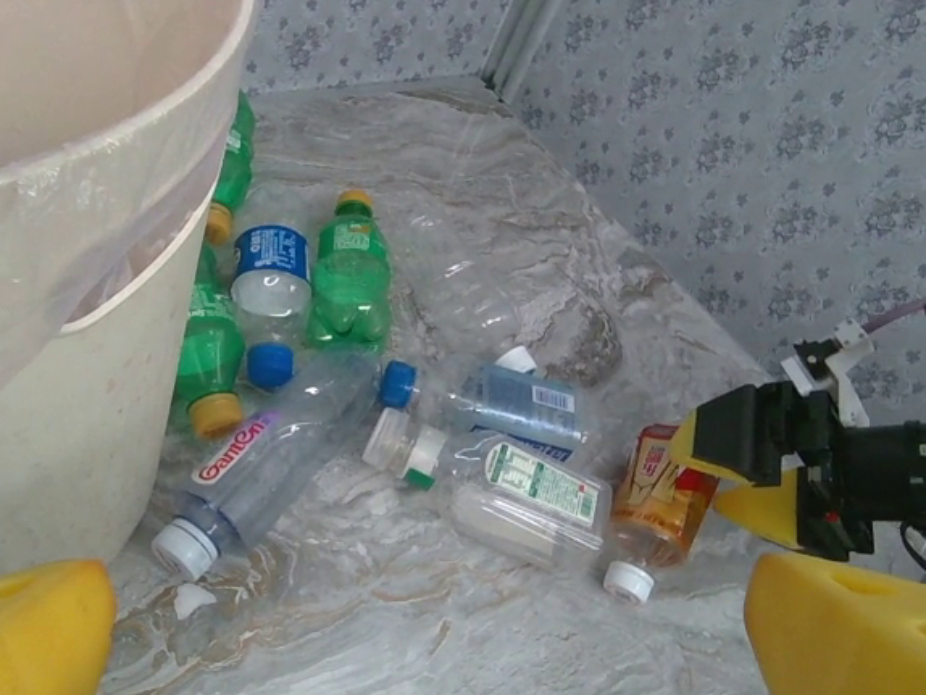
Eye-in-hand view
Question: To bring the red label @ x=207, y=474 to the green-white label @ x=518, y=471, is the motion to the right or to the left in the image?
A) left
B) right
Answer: B)

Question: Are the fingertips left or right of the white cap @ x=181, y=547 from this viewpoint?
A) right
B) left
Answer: A)

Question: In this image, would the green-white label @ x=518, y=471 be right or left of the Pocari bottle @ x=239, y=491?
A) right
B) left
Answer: A)

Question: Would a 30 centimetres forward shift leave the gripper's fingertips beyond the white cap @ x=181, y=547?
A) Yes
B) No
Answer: A)

